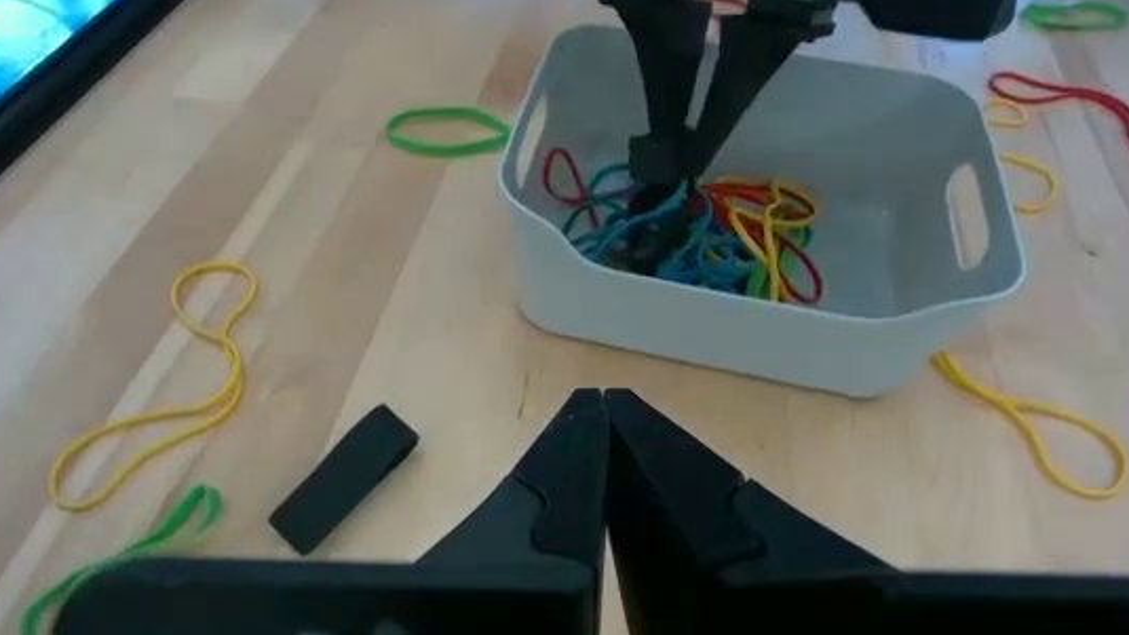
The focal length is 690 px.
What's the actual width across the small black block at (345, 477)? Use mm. 21 millimeters.
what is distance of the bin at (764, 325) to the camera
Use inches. 10.6 inches.
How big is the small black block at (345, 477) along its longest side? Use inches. 2.3 inches.
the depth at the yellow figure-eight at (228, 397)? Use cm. 29.1 centimeters.
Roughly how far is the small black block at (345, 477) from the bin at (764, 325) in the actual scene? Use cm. 17.2 centimeters.
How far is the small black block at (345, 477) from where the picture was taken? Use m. 0.257 meters.
